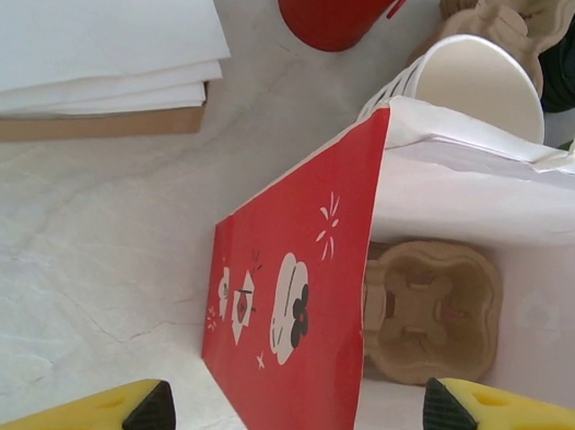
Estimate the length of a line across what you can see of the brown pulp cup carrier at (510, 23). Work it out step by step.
True span: about 10.8 cm
Opposite edges: (441, 7), (563, 36)
Span in the image = sqrt((563 - 441)^2 + (36 - 7)^2) = 125 px
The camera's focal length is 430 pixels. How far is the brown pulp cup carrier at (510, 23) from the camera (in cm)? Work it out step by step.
Distance = focal length * true span / span in the image = 430 * 10.8 / 125 = 37.2 cm
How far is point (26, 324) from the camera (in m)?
0.306
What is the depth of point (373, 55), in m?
0.411
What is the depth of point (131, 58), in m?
0.283
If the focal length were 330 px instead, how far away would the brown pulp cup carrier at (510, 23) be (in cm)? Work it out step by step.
Distance = focal length * true span / span in the image = 330 * 10.8 / 125 = 28.5 cm
